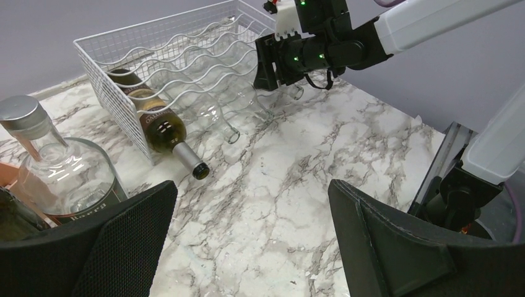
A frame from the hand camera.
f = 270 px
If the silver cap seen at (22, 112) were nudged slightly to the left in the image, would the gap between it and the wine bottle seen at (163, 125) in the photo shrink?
no
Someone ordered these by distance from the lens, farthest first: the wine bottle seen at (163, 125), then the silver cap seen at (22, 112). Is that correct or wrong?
correct
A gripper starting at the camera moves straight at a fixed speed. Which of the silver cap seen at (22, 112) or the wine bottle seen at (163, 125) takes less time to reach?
the silver cap
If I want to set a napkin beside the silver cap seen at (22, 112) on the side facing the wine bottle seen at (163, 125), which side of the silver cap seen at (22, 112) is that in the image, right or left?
right
